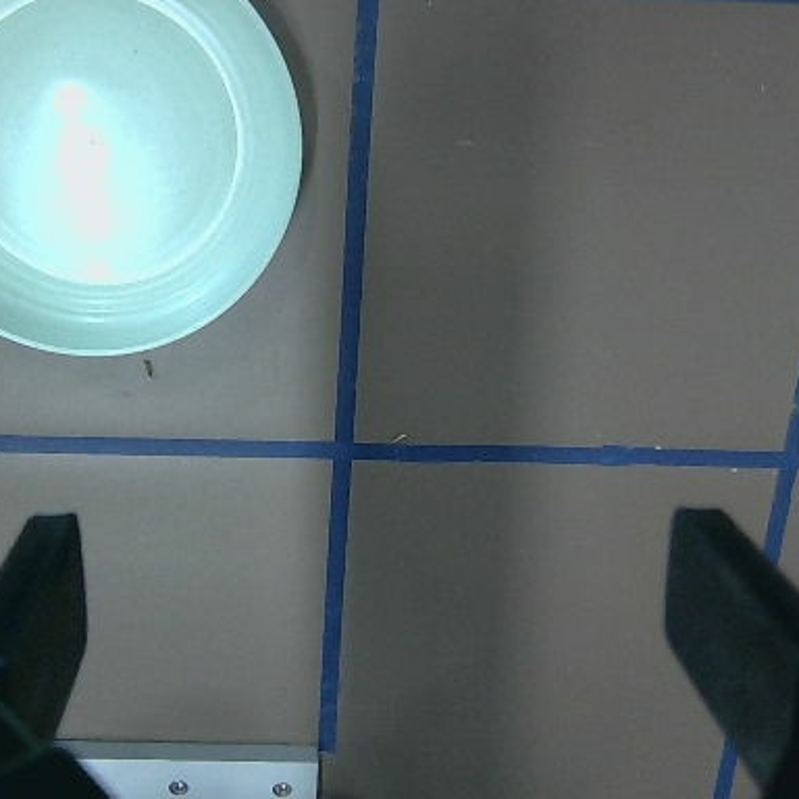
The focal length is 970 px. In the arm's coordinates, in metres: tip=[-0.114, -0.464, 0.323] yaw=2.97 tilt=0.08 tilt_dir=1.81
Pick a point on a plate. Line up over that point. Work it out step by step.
Plate: at (82, 121)
Where the gripper would land: (320, 194)
Gap right in the picture ~ -0.110 m
Gap up in the picture ~ 0.039 m
Picture right, in the arm's axes = (cos(yaw), sin(yaw)) = (cos(2.97), sin(2.97)) = (-0.985, 0.171)
Picture up, in the arm's axes = (-sin(yaw), cos(yaw)) = (-0.171, -0.985)
Move = gap right * picture right + gap up * picture up = -0.110 * (-0.985, 0.171) + 0.039 * (-0.171, -0.985) = (0.102, -0.057) m
Goal = tip + move = (-0.114, -0.464) + (0.102, -0.057) = (-0.012, -0.521) m
Distance to move = sqrt(0.102**2 + (-0.057)**2) = 0.117 m
Lined up before the move (within 0.02 m)? 0.117 >= 0.02, so no
